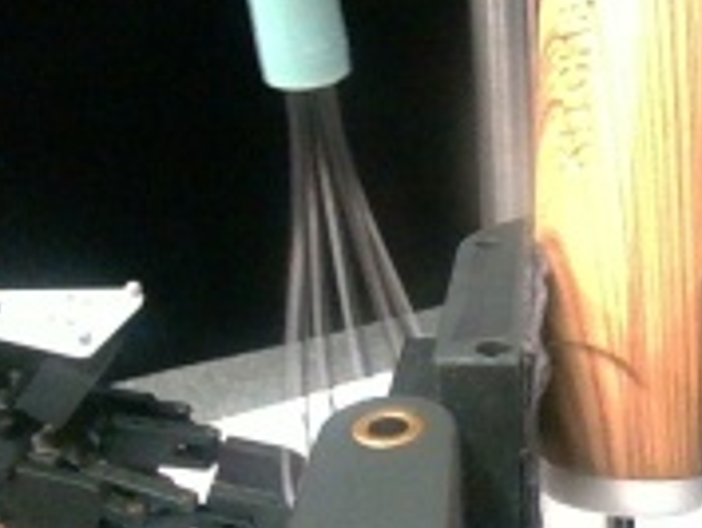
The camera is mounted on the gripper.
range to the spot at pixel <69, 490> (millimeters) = 362
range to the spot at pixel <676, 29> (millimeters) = 91
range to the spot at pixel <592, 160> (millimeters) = 94
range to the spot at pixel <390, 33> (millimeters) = 1254
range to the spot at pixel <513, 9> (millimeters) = 197
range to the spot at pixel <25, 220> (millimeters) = 1282
